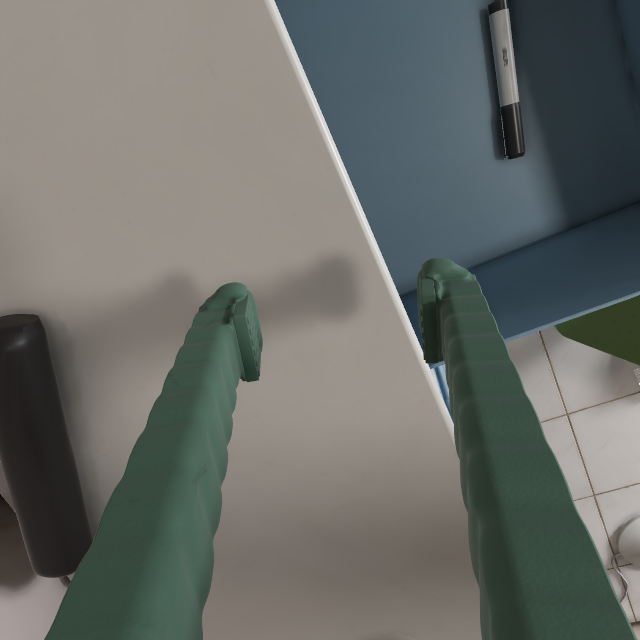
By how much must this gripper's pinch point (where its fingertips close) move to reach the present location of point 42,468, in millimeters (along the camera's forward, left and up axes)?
(107, 213, -114)

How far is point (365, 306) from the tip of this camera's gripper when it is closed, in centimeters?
8.5

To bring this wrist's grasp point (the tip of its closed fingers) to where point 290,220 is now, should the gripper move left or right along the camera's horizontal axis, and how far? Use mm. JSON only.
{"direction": "left", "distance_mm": 28}

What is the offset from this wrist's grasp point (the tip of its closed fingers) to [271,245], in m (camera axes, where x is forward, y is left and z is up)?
(0.073, 0.041, 0.045)

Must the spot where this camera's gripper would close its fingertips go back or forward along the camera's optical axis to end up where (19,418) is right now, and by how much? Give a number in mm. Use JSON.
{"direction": "forward", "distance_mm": 89}

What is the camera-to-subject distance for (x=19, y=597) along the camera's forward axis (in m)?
0.404

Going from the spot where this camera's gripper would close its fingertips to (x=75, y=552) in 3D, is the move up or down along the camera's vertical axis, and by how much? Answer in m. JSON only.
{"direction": "down", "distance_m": 0.194}

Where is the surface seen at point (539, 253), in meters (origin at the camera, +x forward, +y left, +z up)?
(0.460, -0.219, 0.066)

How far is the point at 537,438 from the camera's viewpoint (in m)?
0.100

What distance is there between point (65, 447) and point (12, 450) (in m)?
0.036

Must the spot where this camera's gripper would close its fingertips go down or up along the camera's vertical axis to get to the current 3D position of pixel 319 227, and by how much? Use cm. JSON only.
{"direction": "up", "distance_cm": 5.6}

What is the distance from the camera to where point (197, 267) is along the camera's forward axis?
1.039 feet

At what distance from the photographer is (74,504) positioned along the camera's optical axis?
372 mm

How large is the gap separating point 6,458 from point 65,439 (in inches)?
1.52

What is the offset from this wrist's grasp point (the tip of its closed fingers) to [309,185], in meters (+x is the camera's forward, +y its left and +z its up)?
(0.057, 0.015, 0.081)

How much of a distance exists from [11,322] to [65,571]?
0.685ft

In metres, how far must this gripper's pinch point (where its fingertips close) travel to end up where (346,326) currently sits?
0.089

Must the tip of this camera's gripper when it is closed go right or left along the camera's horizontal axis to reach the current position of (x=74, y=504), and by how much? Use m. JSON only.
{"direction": "left", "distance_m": 0.206}

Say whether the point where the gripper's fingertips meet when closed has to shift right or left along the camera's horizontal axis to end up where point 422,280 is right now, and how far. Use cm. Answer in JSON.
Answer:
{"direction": "right", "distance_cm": 3.8}

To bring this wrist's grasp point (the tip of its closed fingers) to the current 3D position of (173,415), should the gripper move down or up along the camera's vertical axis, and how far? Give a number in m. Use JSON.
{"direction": "down", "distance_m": 0.031}
